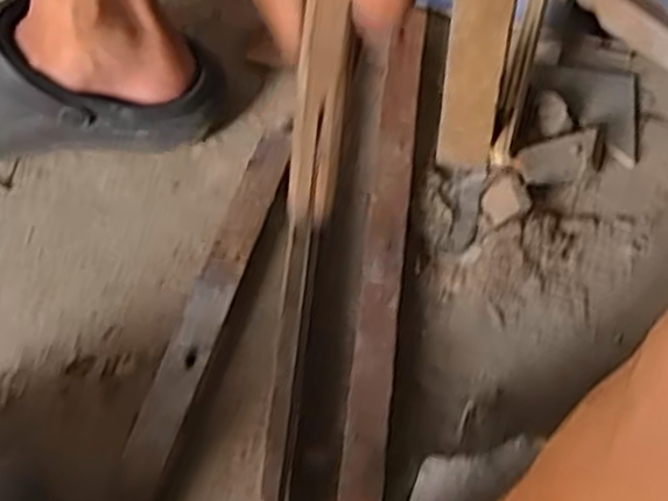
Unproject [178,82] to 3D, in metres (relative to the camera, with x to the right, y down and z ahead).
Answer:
(-0.115, -0.126, 0.595)

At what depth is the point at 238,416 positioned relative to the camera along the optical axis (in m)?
0.56

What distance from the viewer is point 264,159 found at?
0.61 metres

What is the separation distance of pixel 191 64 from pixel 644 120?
0.37 metres

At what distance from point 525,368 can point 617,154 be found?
0.20m

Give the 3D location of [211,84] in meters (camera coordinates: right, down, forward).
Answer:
(-0.094, -0.129, 0.617)

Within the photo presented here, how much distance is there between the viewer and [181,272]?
0.61 metres

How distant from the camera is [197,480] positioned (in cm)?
55.0

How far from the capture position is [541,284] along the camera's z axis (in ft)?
1.94

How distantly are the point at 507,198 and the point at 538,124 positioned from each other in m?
0.07

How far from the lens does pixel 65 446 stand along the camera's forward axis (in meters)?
0.55

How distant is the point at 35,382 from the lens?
0.58 meters

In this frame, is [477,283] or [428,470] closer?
[428,470]

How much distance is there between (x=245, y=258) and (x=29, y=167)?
199 mm

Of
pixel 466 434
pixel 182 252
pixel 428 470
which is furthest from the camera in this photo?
pixel 182 252

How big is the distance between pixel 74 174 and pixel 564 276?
0.39 metres

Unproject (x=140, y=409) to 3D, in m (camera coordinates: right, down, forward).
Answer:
(-0.130, 0.107, 0.548)

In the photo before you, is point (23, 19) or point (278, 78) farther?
point (278, 78)

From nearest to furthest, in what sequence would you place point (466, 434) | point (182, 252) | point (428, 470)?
point (428, 470), point (466, 434), point (182, 252)

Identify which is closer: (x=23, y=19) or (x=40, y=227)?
(x=23, y=19)

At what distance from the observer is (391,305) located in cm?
57.0

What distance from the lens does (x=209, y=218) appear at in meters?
0.62
